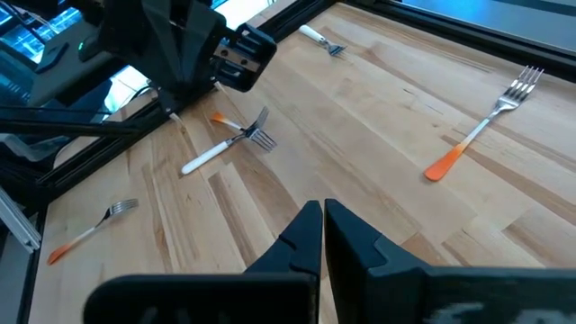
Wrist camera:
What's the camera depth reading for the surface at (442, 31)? 0.432 meters
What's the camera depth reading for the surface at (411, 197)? 0.307 meters
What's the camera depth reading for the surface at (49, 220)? 0.535 meters
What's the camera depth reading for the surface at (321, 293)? 0.284 meters
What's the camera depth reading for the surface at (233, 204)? 0.393 meters
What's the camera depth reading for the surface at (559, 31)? 1.442 meters
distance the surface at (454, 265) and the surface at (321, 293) 0.124 meters
